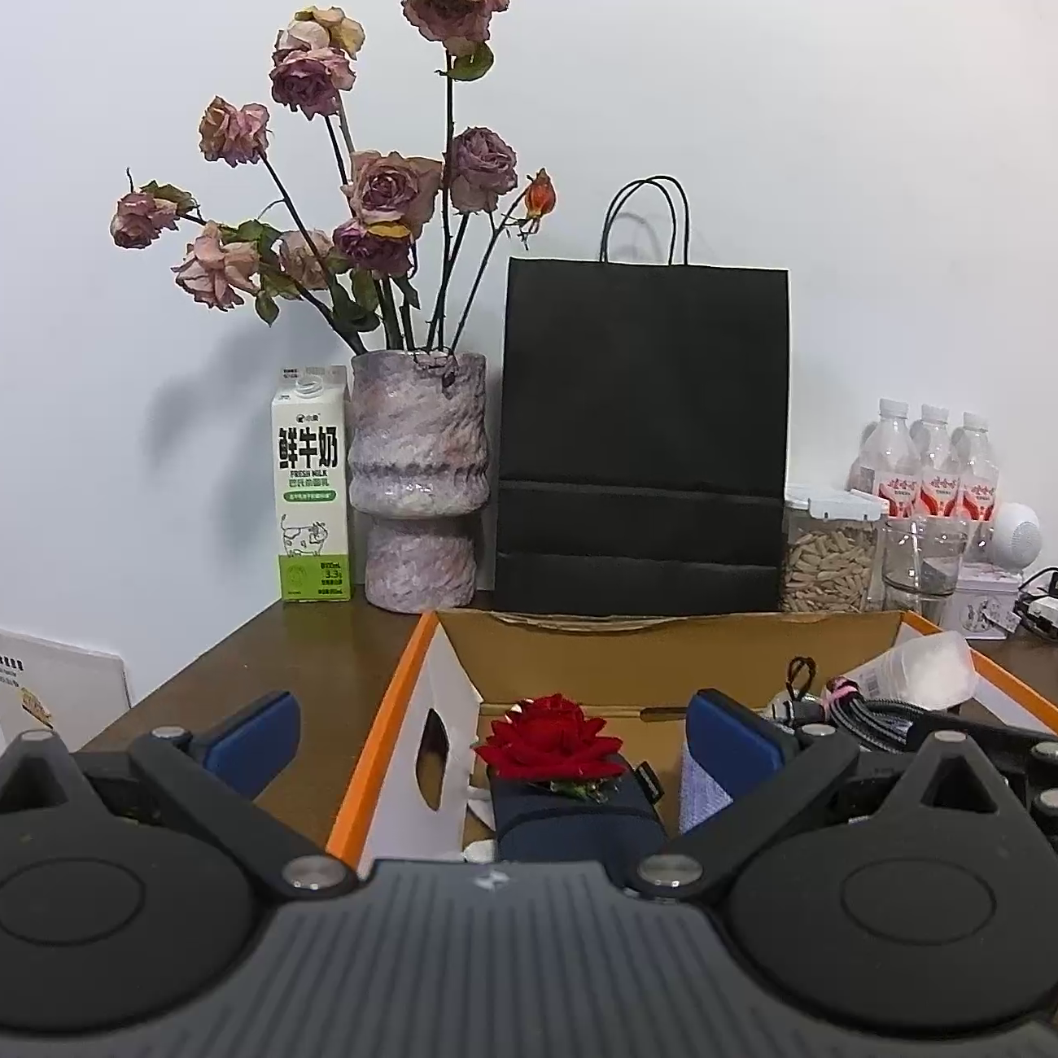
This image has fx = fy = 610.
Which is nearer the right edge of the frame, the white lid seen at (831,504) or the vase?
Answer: the white lid
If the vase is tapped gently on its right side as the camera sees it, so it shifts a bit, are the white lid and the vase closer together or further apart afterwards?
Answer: further apart
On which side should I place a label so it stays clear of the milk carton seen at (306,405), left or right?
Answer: right
